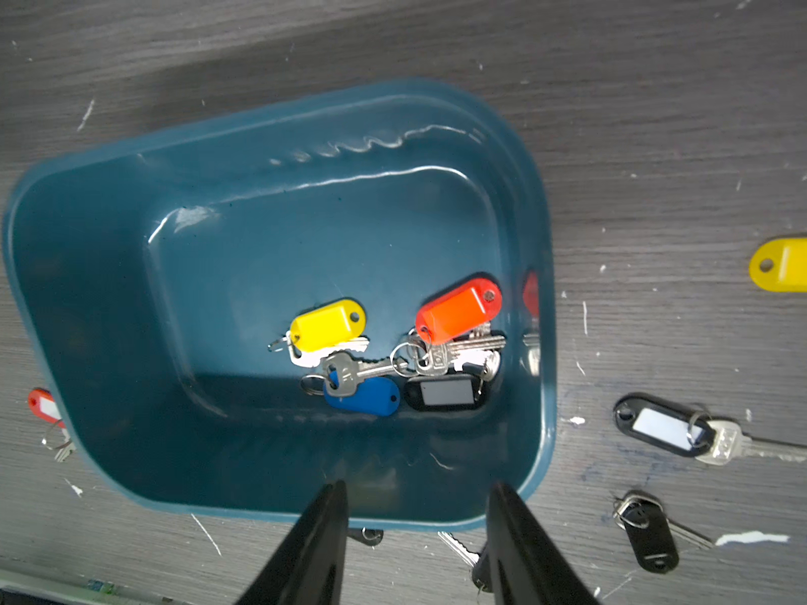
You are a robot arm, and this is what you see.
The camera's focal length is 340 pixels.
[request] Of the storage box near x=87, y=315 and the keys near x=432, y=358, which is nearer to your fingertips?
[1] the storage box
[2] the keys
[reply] 2
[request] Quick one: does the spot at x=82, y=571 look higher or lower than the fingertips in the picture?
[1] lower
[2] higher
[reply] 1
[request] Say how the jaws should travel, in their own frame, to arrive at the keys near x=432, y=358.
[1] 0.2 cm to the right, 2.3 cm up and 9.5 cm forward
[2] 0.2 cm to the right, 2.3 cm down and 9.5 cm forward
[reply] 2
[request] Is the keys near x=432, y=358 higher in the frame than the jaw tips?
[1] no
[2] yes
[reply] 2
